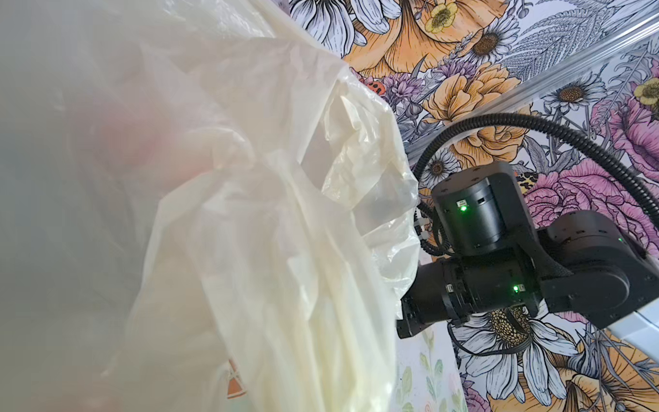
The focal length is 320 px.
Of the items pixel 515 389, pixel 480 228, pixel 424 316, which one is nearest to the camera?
pixel 480 228

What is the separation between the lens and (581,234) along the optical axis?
255 mm

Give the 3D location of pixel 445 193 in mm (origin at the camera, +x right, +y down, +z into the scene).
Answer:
(99, -9, 275)

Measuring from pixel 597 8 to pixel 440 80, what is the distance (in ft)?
1.10

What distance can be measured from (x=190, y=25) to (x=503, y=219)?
0.816ft

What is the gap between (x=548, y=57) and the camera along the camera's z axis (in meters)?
0.79

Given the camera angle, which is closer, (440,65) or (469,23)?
(469,23)

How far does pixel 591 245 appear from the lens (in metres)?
0.24

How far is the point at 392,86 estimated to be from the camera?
0.81 m

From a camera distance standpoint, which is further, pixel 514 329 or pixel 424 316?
pixel 514 329

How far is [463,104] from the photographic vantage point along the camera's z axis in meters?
0.90

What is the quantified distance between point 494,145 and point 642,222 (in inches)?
14.43

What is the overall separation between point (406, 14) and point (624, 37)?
0.53m

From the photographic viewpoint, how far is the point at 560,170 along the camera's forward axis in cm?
77.4

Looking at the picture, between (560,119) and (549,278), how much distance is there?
28.65 inches

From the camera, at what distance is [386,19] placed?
0.66 m

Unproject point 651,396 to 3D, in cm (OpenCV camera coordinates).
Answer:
(61.7, 34.2, 57.4)

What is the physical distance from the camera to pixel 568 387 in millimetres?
655

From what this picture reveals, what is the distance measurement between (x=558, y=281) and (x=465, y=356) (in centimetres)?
65.4

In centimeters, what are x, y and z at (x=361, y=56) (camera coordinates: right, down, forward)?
(7.2, -30.0, 72.5)

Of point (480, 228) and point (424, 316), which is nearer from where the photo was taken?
point (480, 228)

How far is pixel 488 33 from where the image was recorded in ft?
2.34

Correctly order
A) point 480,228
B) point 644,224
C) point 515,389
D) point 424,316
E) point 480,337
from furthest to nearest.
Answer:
point 480,337 → point 515,389 → point 644,224 → point 424,316 → point 480,228
